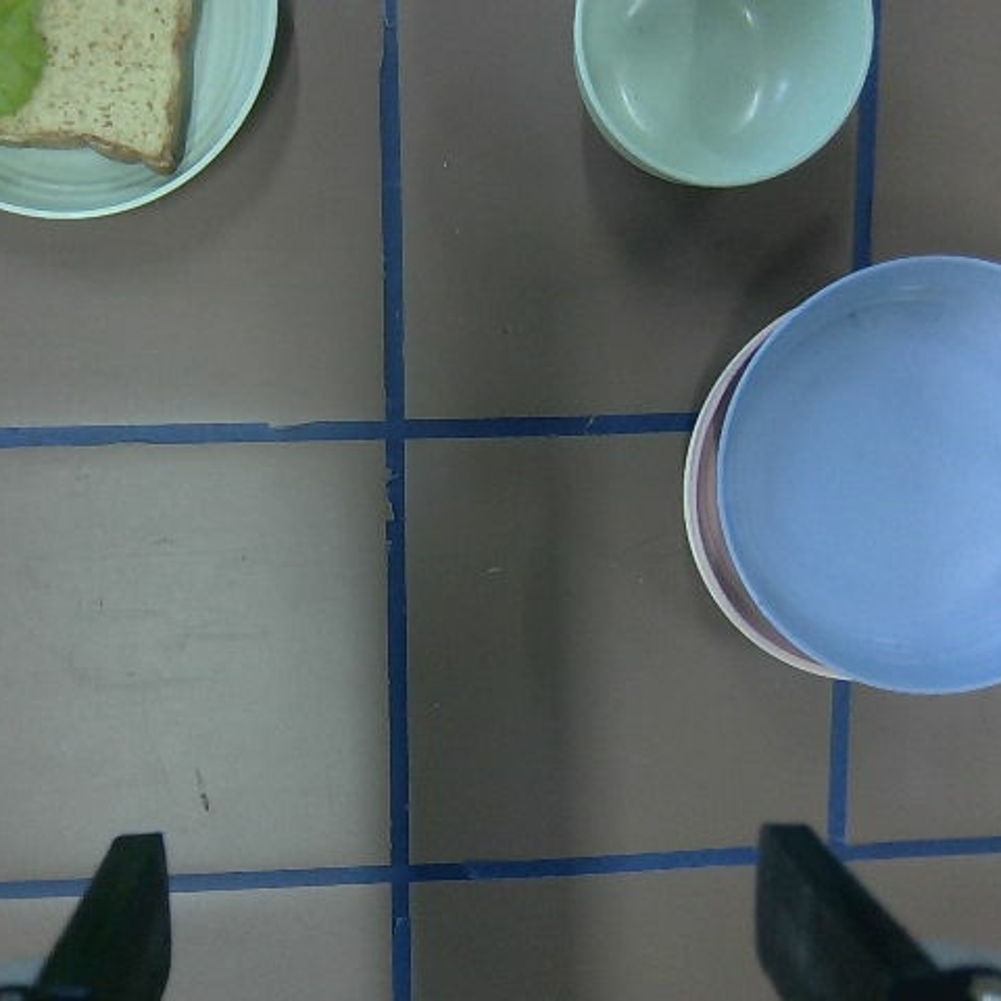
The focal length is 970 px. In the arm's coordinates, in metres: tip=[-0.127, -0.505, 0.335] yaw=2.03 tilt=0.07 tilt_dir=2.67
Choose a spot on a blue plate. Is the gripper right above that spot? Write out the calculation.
Blue plate: at (883, 443)
Where the gripper would land: (371, 569)
Offset right in the image ≈ 0.265 m
Offset up in the image ≈ 0.061 m
Image right, in the arm's axes = (cos(yaw), sin(yaw)) = (cos(2.03), sin(2.03)) = (-0.443, 0.896)
Image up, in the arm's axes = (-sin(yaw), cos(yaw)) = (-0.896, -0.443)
Move = offset right × image right + offset up × image up = 0.265 × (-0.443, 0.896) + 0.061 × (-0.896, -0.443) = (-0.172, 0.210) m
Goal = tip + move = (-0.127, -0.505) + (-0.172, 0.210) = (-0.299, -0.295) m
Distance to move = √((-0.172)² + 0.210²) = 0.271 m
Lined up (within 0.02 m)? 0.271 ≥ 0.02, so no
